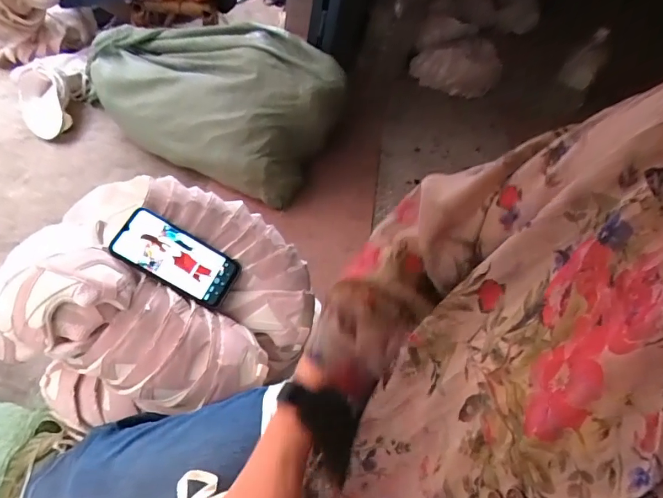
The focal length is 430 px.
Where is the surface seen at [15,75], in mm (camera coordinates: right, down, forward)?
(-1091, -597, 1486)

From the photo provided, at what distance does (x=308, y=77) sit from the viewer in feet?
3.879

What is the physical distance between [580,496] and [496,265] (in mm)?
126

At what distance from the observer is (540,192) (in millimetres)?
263

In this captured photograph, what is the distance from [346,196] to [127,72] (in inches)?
29.38

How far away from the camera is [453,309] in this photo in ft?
0.940

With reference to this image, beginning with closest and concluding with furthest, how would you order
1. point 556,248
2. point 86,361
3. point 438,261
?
point 556,248
point 438,261
point 86,361

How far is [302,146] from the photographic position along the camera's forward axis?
126.0 cm

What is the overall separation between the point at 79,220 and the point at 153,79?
0.636 meters

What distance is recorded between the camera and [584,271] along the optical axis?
0.688 ft

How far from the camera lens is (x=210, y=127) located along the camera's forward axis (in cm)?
115.1

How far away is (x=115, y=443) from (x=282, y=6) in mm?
2678

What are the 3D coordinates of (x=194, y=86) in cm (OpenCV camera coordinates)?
(-37.4, -44.3, 117.3)

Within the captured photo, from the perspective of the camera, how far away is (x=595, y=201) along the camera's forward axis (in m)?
0.225

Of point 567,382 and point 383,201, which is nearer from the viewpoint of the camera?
point 567,382

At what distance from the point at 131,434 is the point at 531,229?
418 millimetres

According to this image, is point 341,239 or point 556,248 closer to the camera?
point 556,248

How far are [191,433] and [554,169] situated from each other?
0.393m

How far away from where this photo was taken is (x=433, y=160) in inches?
61.12

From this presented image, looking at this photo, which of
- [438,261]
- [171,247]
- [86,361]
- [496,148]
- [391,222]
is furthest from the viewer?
[496,148]

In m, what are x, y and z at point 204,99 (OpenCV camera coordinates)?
(-0.341, -0.401, 1.152)

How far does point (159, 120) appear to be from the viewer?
46.63 inches

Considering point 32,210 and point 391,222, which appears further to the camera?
point 32,210
